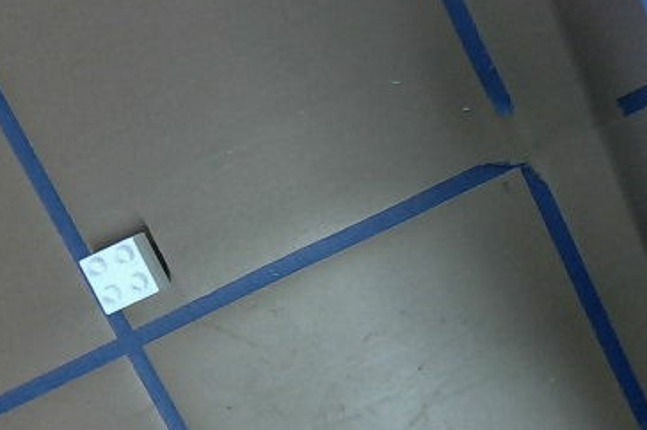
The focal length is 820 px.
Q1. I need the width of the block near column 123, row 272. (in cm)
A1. About 3.8 cm.

